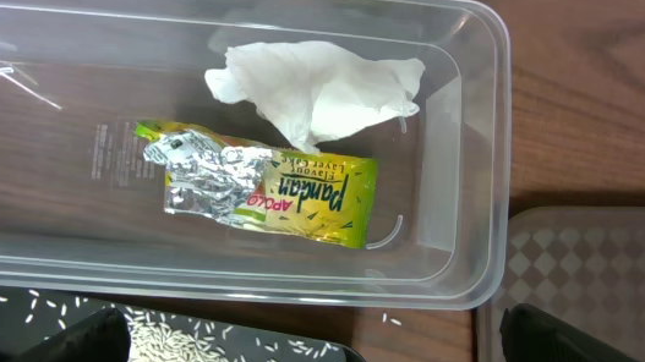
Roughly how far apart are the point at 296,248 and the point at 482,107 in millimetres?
141

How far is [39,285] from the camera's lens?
156 mm

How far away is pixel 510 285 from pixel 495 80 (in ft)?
0.498

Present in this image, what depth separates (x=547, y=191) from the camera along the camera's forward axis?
26.9 cm

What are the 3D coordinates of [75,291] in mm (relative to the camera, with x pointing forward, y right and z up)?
(242, -154, -69)

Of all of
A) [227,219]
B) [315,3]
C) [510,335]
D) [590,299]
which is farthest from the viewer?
[590,299]

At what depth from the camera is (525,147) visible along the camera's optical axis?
271 mm

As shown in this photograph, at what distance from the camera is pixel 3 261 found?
0.519ft

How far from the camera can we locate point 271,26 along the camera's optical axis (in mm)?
196

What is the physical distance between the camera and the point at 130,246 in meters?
0.250

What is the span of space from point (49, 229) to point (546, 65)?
349 mm

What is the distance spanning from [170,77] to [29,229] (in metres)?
0.132

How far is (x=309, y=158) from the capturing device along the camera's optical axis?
0.792 ft

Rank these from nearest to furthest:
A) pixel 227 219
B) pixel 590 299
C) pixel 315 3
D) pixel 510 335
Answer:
pixel 510 335
pixel 315 3
pixel 227 219
pixel 590 299

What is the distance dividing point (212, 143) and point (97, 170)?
0.314 ft

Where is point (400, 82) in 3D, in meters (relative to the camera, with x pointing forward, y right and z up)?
(0.208, 0.041, 0.051)

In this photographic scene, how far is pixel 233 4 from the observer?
0.180m

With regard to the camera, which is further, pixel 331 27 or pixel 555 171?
pixel 555 171

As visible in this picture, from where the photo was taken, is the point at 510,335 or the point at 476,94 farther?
the point at 476,94

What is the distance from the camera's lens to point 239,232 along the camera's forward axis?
25.4 centimetres

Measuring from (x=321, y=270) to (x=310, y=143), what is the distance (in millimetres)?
82

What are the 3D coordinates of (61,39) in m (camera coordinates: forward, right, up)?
(0.231, -0.154, 0.083)

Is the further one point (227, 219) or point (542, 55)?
point (542, 55)
